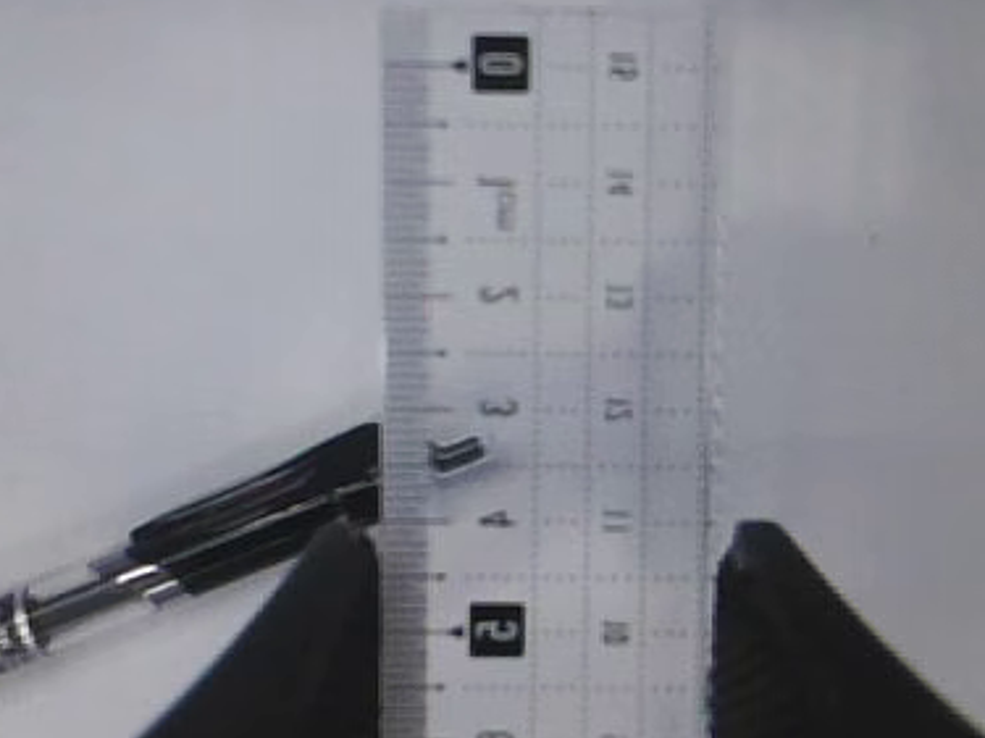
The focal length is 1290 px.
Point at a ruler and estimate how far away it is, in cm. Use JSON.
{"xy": [552, 132], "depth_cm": 12.4}
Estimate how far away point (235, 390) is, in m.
0.219
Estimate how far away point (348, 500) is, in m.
0.208
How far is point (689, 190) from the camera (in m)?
0.127
